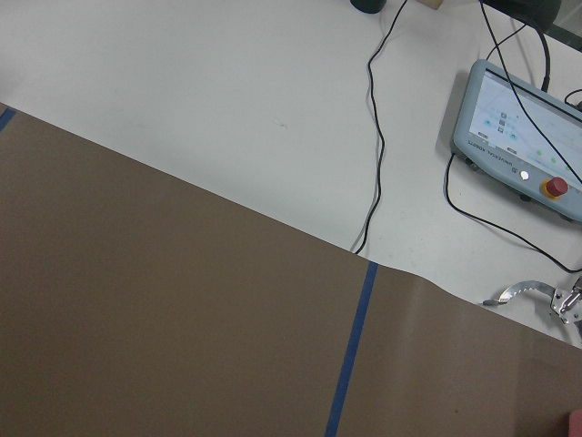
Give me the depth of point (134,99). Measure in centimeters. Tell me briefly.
The distance from the camera to point (134,99) is 59.1 cm.
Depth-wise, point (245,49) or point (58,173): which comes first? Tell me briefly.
Between point (58,173) and point (245,49), the nearer to the camera turns out to be point (58,173).
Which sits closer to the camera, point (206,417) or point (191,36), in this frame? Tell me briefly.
Of point (206,417) and point (191,36), the lower depth value goes to point (206,417).
